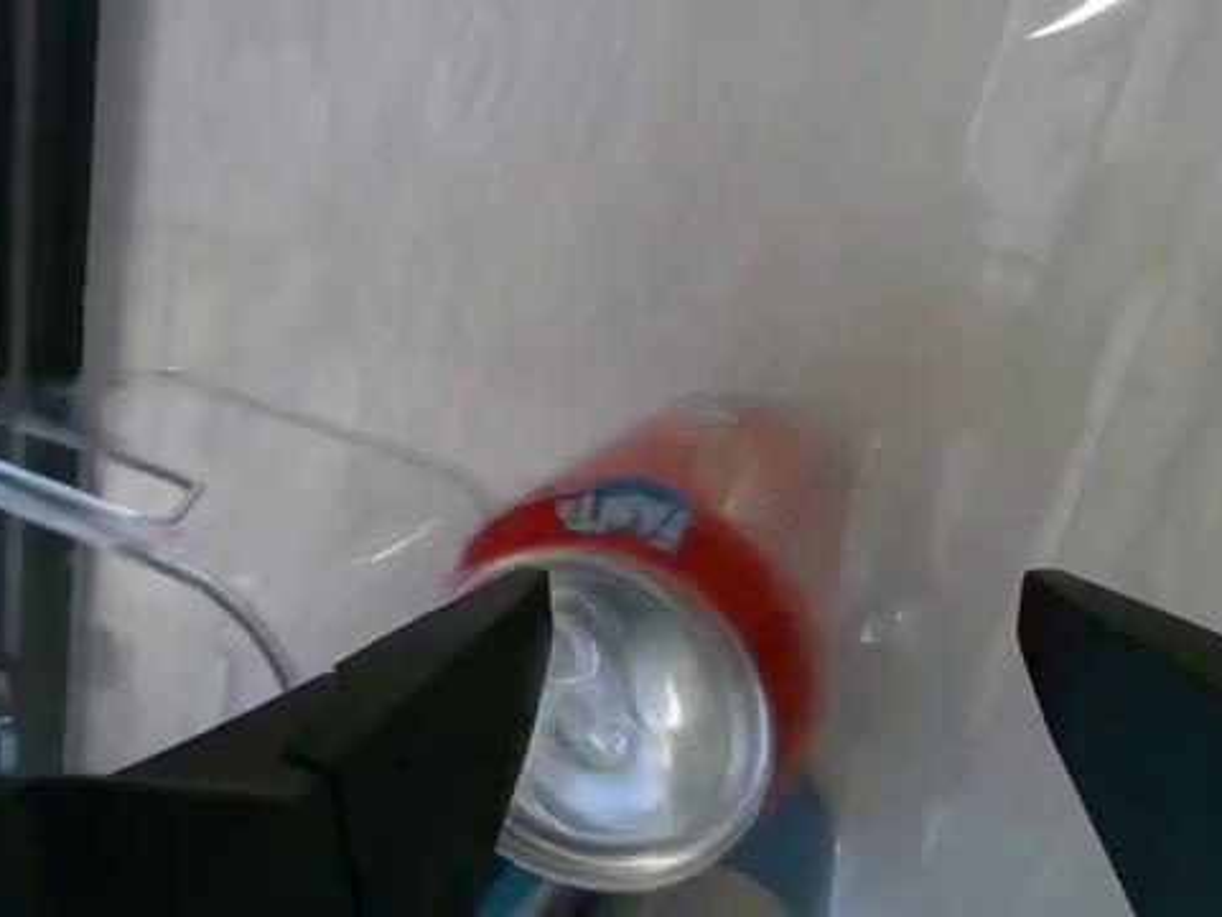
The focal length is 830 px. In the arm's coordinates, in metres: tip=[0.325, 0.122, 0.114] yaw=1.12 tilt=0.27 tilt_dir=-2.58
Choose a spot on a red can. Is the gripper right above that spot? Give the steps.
Red can: at (658, 635)
Spot straight below the gripper: (865, 446)
Gap right in the image: about -0.019 m
Gap up in the image: about -0.005 m
Image right, in the arm's axes = (cos(yaw), sin(yaw)) = (cos(1.12), sin(1.12)) = (0.436, 0.900)
Image up, in the arm's axes = (-sin(yaw), cos(yaw)) = (-0.900, 0.436)
Move = gap right * image right + gap up * image up = -0.019 * (0.436, 0.900) + (-0.005) * (-0.900, 0.436) = (-0.004, -0.019) m
Goal = tip + move = (0.325, 0.122) + (-0.004, -0.019) = (0.321, 0.103) m
Distance to move = sqrt((-0.004)^2 + (-0.019)^2) = 0.019 m
Lined up (within 0.02 m)? 0.019 < 0.02, so yes
